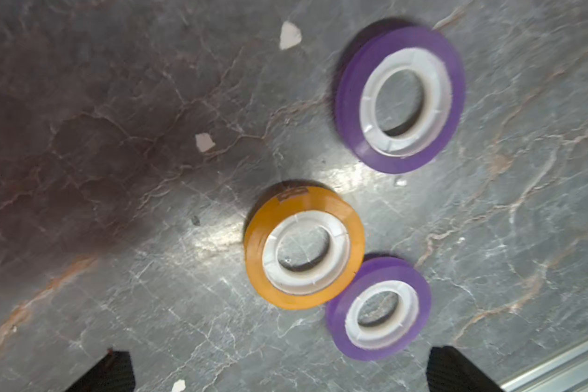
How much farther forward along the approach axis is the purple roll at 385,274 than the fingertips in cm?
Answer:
5.3 cm.
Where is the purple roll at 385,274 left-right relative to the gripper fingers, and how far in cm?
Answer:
Right by 5.0 cm.
